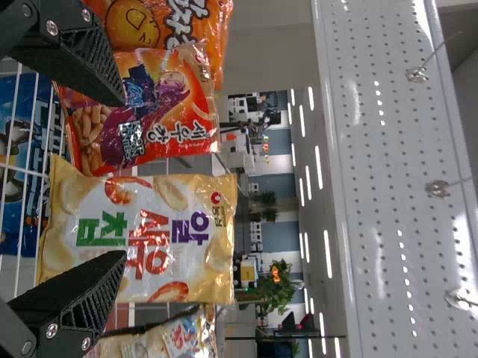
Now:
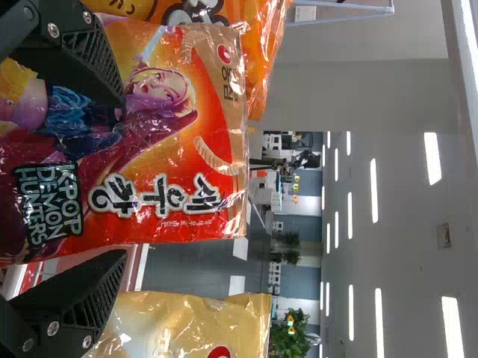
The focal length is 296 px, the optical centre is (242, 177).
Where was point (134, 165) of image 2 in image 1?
[165, 118]
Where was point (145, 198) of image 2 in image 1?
[171, 133]
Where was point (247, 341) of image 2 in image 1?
[227, 191]
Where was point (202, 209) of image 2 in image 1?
[198, 137]
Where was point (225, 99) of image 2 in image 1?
[201, 82]
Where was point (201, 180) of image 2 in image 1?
[196, 123]
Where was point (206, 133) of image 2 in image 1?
[195, 100]
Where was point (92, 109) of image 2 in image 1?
[145, 94]
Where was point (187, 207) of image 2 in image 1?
[191, 137]
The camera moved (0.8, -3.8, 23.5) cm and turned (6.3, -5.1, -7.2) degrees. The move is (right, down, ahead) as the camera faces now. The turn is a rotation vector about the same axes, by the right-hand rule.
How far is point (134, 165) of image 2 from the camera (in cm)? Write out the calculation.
In image 1: (165, 118)
Lens distortion: small
Without the rotation = (165, 118) rotated by (-6.3, 5.1, 7.2) degrees = (199, 145)
Parallax in x = 199 − 134 = 65 px
Pixels from centre = 199 − 242 = -43 px
Depth = (focal length × move right − pixels from centre × move ahead) / parallax = (296 × 0.8 − (-43) × 23.5) / 65 = (236.8 − (-1010.5)) / 65 = 1247.3 / 65 = 19.2 cm
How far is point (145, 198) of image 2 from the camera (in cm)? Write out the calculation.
In image 1: (171, 133)
Lens distortion: small
Without the rotation = (171, 133) rotated by (-6.3, 5.1, 7.2) degrees = (203, 160)
Parallax in x = 203 − 145 = 58 px
Pixels from centre = 203 − 242 = -39 px
Depth = (focal length × move right − pixels from centre × move ahead) / parallax = (296 × 0.8 − (-39) × 23.5) / 58 = (236.8 − (-916.5)) / 58 = 1153.3 / 58 = 19.9 cm
